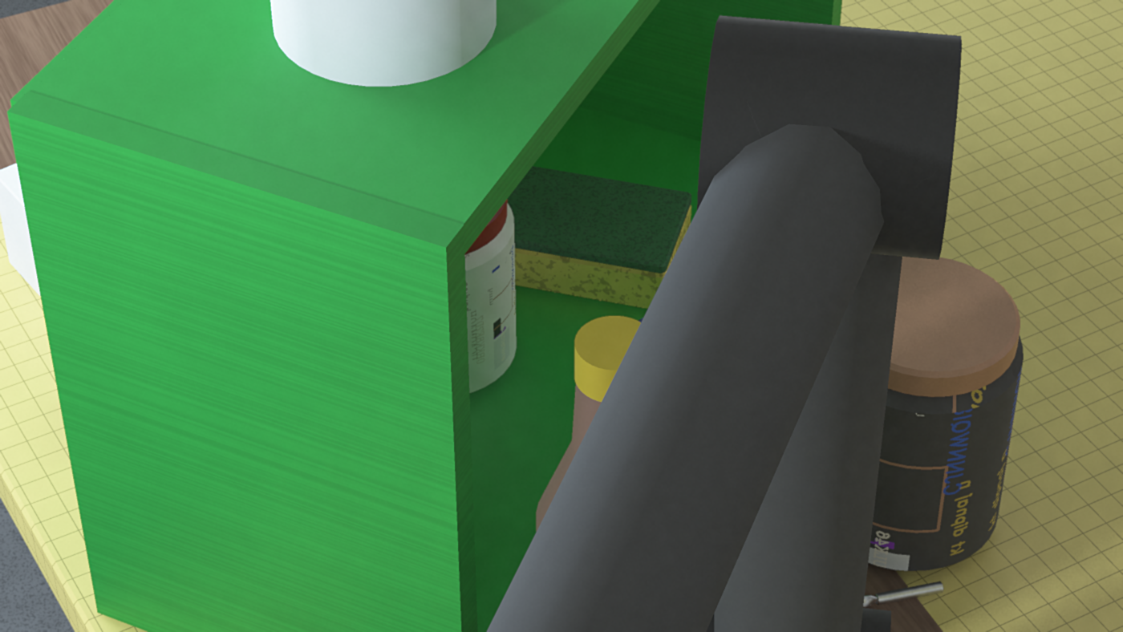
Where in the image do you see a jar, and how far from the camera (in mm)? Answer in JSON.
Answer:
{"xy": [946, 415], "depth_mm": 1116}

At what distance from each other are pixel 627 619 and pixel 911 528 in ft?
1.642

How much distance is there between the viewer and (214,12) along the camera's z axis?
1.030 m

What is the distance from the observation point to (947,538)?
1.170m

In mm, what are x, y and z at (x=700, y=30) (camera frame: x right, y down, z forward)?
(73, -149, 1357)

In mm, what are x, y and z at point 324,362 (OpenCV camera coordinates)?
(-91, 18, 991)

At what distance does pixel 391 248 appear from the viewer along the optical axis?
0.935 m

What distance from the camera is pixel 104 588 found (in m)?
1.156

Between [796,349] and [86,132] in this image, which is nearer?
[796,349]

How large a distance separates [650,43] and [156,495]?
16.52 inches

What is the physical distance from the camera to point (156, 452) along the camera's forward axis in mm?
1075

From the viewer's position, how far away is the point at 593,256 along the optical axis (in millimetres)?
1287

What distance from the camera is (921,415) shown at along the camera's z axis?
1.116m

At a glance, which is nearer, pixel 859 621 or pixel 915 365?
pixel 859 621

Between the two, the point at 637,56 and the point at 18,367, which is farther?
the point at 637,56

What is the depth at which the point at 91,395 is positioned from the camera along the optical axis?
1070 mm

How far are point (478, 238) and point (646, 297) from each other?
5.24 inches

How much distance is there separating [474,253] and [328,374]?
0.711ft
